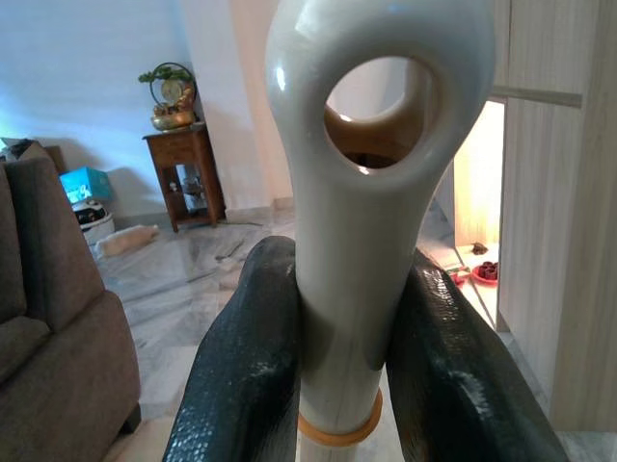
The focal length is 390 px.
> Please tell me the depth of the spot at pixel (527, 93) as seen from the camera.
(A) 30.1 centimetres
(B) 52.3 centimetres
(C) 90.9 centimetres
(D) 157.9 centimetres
C
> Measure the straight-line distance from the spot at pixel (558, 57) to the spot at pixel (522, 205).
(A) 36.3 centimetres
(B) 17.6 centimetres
A
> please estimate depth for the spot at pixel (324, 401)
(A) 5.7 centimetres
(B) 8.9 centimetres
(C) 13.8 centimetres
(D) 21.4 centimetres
B
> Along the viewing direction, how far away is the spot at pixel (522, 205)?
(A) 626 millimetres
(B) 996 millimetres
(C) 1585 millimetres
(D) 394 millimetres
B
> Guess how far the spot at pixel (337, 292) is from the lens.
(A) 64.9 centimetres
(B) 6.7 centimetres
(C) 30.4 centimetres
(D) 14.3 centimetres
B
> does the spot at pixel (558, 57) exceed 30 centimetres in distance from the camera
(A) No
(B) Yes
B
